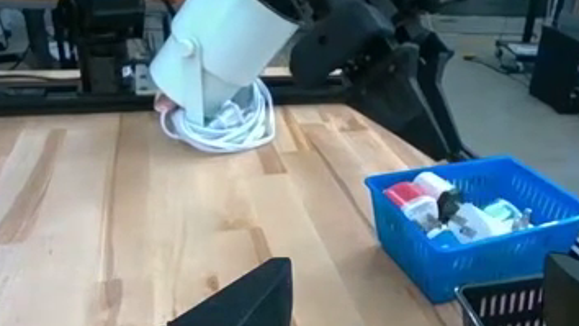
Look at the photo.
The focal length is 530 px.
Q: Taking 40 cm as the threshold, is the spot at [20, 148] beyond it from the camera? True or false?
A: True
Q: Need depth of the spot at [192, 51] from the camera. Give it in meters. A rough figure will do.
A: 0.60 m
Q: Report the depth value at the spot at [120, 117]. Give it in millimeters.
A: 709 mm
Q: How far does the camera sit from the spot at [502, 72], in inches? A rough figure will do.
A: 163 in
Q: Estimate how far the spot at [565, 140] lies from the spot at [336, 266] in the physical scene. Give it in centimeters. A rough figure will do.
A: 295 cm
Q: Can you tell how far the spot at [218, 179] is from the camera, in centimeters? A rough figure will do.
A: 55 cm
